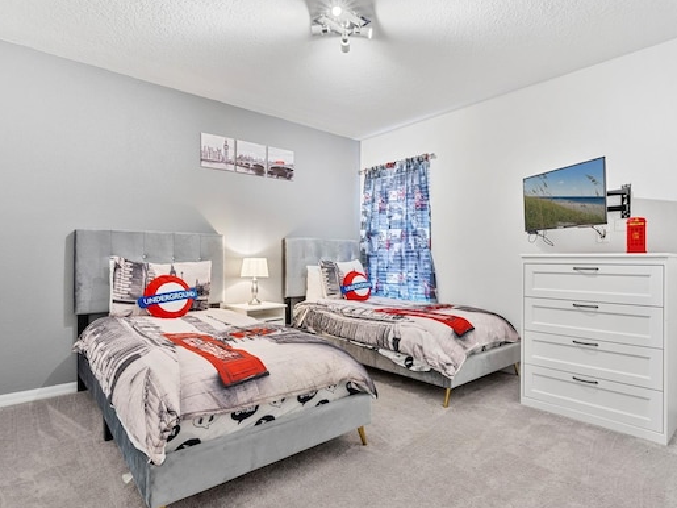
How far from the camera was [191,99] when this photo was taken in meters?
3.94

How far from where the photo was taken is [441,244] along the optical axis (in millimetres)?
4292

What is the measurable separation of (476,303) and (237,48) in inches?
118

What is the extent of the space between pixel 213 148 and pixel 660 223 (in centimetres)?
380

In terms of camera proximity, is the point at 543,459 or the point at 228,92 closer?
the point at 543,459

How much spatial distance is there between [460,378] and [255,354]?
1.55 meters

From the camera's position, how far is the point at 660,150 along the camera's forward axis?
2.74 metres

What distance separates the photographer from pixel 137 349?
2108mm

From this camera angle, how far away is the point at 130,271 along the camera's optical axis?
3.26 m

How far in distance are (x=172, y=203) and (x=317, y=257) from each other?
159cm

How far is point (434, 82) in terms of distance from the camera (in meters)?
3.50

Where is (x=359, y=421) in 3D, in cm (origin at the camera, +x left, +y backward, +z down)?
(-12, -222, 92)

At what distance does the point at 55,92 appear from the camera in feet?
10.8

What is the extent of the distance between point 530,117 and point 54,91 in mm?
3837

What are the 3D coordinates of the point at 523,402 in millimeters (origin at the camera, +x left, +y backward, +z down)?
(-1320, -2789, 1052)

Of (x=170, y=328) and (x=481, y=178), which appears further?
(x=481, y=178)

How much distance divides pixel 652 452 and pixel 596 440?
27 cm

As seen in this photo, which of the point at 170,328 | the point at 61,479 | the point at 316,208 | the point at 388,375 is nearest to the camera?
the point at 61,479

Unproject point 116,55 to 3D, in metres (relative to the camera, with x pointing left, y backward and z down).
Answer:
(1.66, -3.26, -1.48)

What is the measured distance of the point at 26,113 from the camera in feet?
10.5

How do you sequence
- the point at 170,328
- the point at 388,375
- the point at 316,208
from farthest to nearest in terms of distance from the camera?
the point at 316,208
the point at 388,375
the point at 170,328

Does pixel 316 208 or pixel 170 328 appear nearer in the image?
pixel 170 328

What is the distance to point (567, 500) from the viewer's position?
1679 mm
